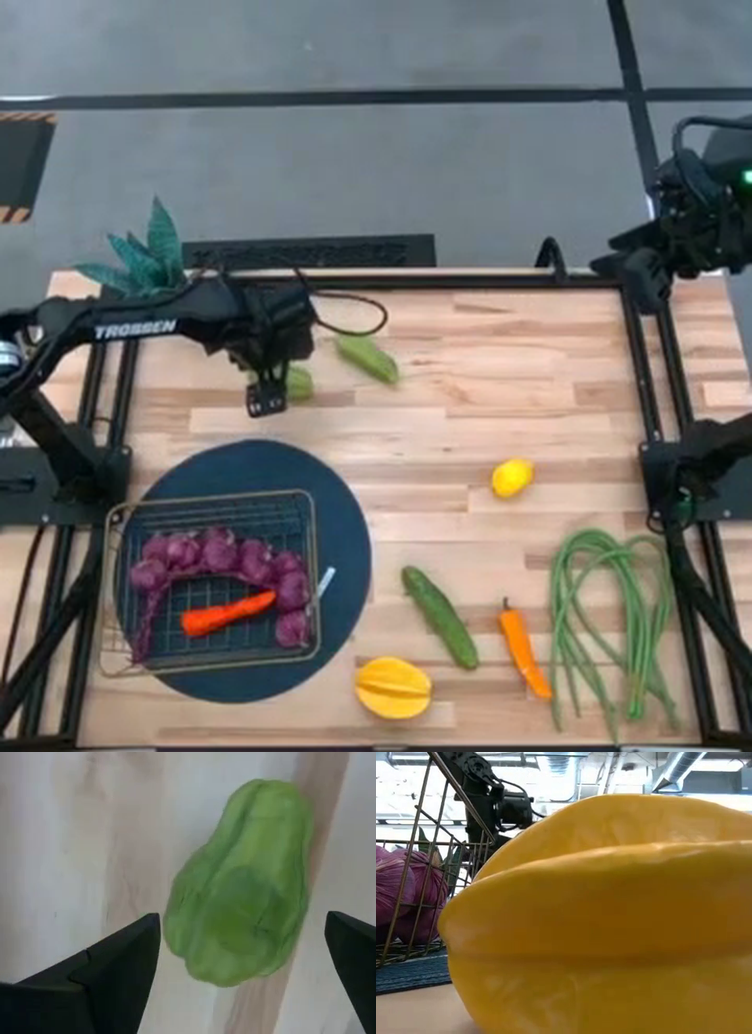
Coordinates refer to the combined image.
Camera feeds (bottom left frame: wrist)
Estimate how much forward motion is left before the fingertips draw level with the lumpy pale-green toy pepper at <242, 898>. Roughly is fine. Write numbers in words. Answer: Sixteen millimetres
